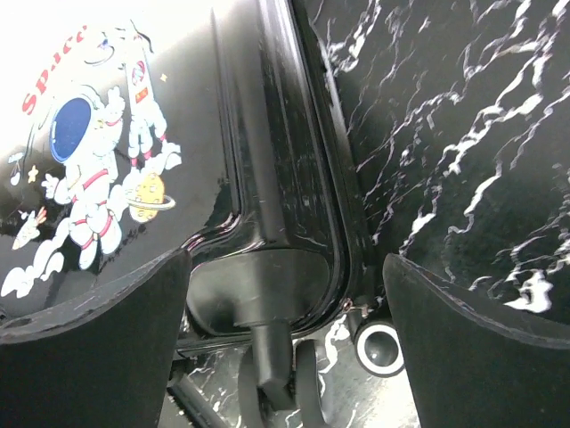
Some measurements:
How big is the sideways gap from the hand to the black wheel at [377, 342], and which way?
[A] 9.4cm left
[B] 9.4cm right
B
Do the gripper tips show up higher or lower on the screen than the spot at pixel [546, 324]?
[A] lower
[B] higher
B
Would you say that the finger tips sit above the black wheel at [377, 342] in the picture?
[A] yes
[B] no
A
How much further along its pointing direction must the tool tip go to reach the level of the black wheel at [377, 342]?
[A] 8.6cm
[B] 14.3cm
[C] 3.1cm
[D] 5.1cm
D
